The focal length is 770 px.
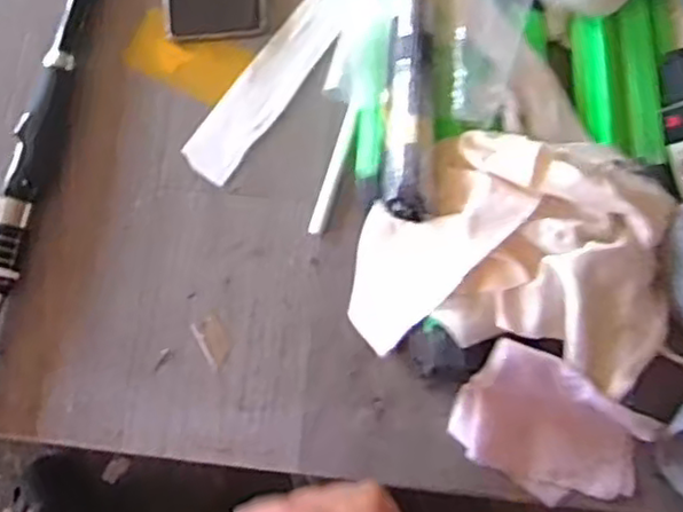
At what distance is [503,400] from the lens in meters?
0.516

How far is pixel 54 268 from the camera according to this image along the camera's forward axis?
53.1 cm

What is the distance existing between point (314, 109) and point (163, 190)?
0.411 feet

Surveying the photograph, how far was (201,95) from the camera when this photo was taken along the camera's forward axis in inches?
21.99

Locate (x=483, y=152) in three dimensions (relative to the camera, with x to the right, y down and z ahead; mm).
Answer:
(89, -68, 496)

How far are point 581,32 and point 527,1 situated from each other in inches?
1.88

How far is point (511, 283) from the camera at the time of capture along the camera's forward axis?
49.5 centimetres

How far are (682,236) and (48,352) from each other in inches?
16.88

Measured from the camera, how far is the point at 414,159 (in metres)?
0.484

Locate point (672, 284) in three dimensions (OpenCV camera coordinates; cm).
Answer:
(21.3, 1.6, 52.1)

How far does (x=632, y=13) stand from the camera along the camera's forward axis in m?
0.560

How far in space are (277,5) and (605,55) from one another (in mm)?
240

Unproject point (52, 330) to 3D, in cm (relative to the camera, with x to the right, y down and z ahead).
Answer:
(-20.3, 5.1, 52.8)

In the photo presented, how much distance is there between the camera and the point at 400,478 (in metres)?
0.527

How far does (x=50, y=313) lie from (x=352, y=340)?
21.1cm

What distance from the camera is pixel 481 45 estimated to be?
523 millimetres

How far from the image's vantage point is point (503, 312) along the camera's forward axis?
0.500 m

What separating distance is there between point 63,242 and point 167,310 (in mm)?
90
